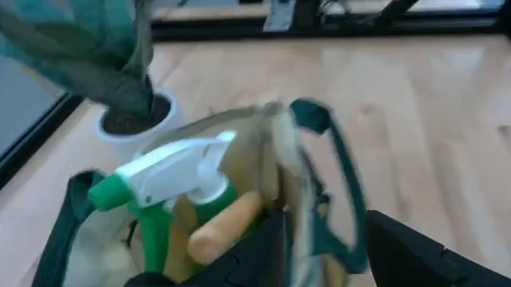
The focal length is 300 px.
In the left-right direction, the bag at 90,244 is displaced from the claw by 12.2cm to the left.
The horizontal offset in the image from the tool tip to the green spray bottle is 6.9cm to the left.
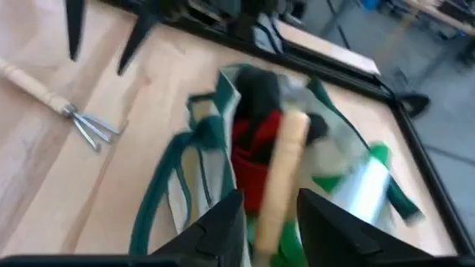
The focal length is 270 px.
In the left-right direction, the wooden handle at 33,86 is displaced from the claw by 23.0cm to the left.
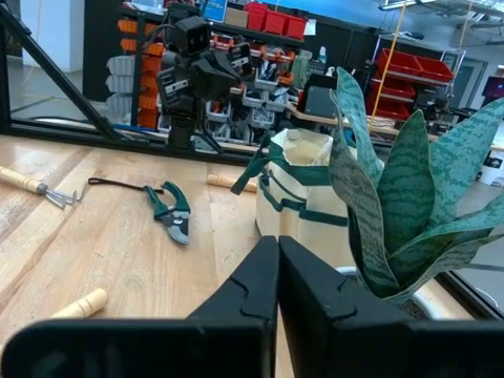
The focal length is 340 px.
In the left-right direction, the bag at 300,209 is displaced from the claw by 5.0cm to the right.
